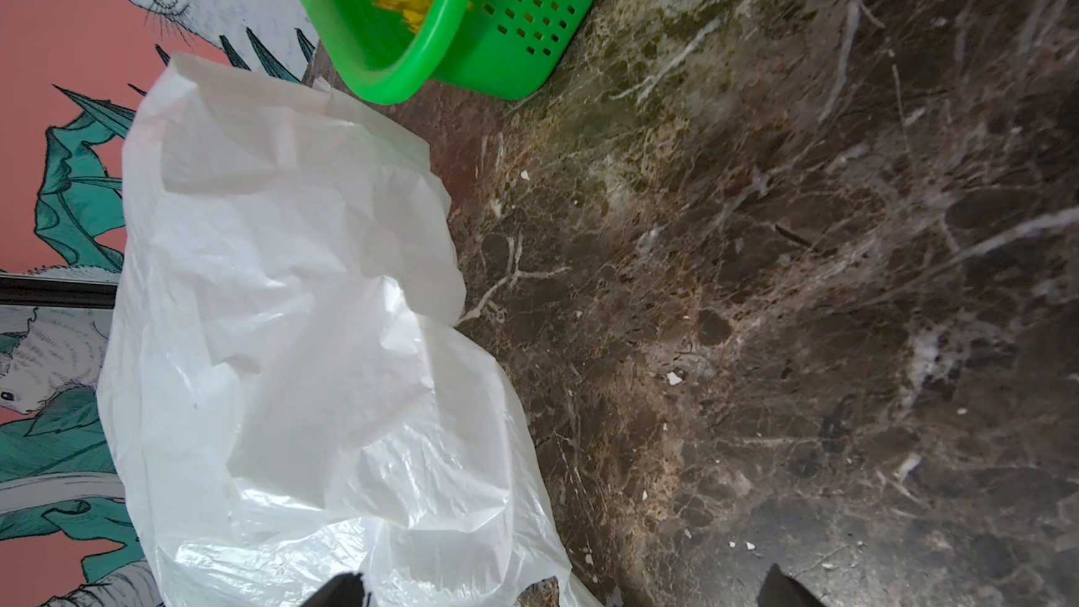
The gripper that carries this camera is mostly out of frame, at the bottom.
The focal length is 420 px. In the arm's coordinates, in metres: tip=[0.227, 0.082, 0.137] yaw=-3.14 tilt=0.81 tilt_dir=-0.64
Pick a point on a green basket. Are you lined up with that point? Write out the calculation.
Green basket: at (505, 15)
Where the gripper would land if lowered vertically: (742, 466)
Gap right in the image: about -0.095 m
Gap up in the image: about 0.200 m
Image right, in the arm's axes = (cos(yaw), sin(yaw)) = (cos(-3.14), sin(-3.14)) = (-1.000, -0.002)
Image up, in the arm's axes = (-sin(yaw), cos(yaw)) = (0.002, -1.000)
Move = gap right * image right + gap up * image up = -0.095 * (-1.000, -0.002) + 0.200 * (0.002, -1.000) = (0.095, -0.200) m
Target = tip + move = (0.227, 0.082) + (0.095, -0.200) = (0.322, -0.118) m
Distance to move = sqrt(0.095^2 + (-0.200)^2) = 0.221 m
Lined up (within 0.02 m)? 0.221 >= 0.02, so no
